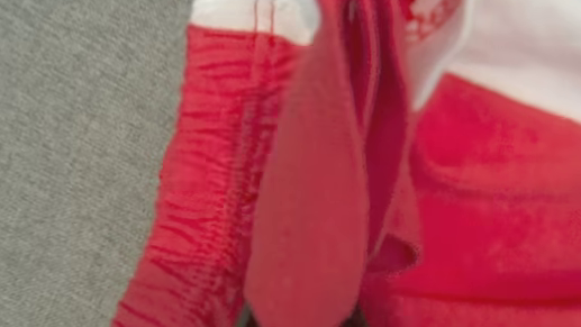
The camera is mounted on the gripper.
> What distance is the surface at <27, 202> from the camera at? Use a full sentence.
Looking through the camera, the surface at <27, 202> is about 14.9 centimetres away.
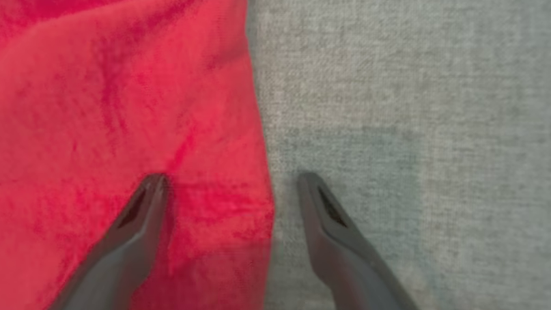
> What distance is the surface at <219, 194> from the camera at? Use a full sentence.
Looking through the camera, the surface at <219, 194> is about 10.0 centimetres away.
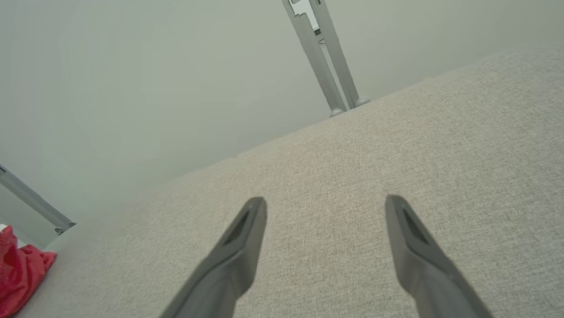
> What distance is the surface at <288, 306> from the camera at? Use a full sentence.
Looking through the camera, the surface at <288, 306> is about 21.2 centimetres away.
